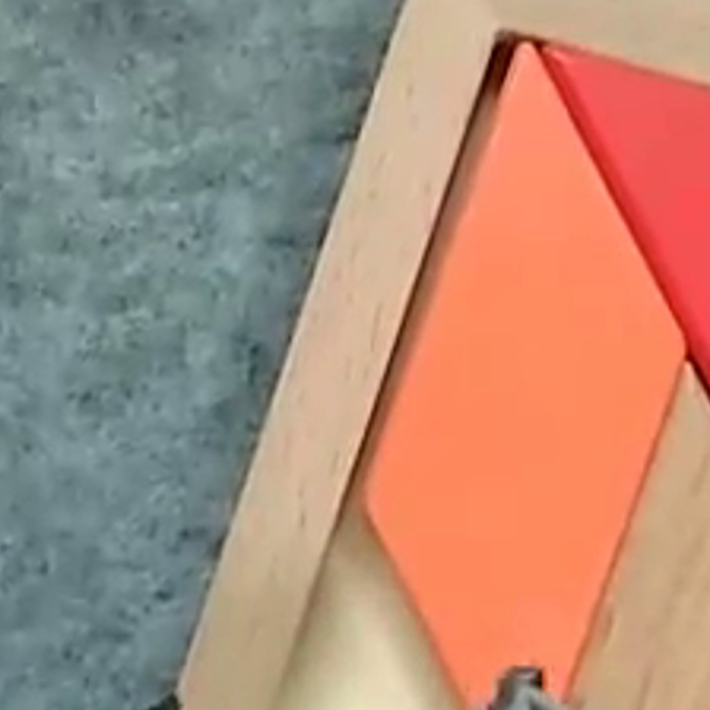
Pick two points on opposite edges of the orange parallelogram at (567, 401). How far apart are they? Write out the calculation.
True size: about 2.6 cm
Opposite edges: (408, 340), (656, 436)
Size in the image = sqrt((656 - 408)^2 + (436 - 340)^2) = 266 px
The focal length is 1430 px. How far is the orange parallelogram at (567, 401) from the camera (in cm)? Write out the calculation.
Distance from the camera = focal length * true size / size in the image = 1430 * 2.6 / 266 = 14.0 cm
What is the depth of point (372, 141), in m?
0.14
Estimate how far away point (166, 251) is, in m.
0.15
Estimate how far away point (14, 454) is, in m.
0.15
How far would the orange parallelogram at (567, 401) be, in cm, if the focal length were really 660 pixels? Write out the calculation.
Distance from the camera = focal length * true size / size in the image = 660 * 2.6 / 266 = 6.5 cm
